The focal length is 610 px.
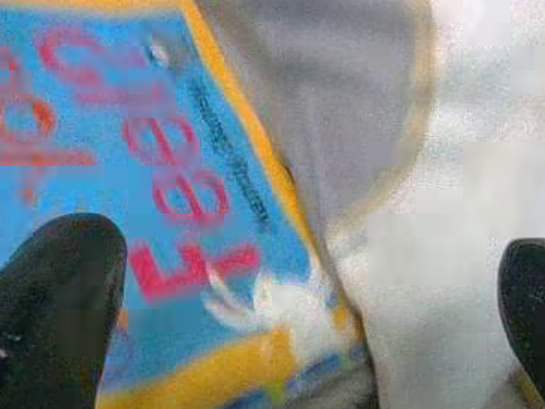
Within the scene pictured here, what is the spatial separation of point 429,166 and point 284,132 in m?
0.06

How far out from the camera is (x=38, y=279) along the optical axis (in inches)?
3.00

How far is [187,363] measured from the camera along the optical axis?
0.568 feet

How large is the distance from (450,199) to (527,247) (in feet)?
0.27

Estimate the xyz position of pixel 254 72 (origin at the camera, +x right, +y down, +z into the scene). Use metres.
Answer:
(-0.007, -0.049, 0.227)

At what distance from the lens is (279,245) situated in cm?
20.9

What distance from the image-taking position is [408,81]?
17.8 cm

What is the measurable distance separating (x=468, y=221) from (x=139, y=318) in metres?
0.10

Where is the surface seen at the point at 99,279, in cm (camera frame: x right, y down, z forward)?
(-2.6, 1.1, 9.1)

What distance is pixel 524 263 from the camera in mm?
96

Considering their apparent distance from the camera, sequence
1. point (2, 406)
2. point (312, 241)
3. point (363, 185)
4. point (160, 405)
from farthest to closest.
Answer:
point (312, 241) > point (363, 185) > point (160, 405) > point (2, 406)

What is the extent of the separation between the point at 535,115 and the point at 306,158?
0.247ft

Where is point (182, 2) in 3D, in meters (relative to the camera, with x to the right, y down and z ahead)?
(-0.037, -0.083, 0.250)

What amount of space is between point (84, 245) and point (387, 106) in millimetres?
117

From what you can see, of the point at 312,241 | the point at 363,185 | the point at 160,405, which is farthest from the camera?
the point at 312,241

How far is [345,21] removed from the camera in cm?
18.9

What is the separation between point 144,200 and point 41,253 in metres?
0.11

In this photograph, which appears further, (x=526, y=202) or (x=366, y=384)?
(x=366, y=384)

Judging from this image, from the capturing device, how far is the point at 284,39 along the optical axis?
8.22 inches

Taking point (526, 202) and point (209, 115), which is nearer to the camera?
point (526, 202)

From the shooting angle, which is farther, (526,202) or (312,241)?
(312,241)

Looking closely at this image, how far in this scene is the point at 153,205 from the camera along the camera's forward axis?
19.2 cm

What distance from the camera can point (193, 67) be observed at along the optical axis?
0.769 feet
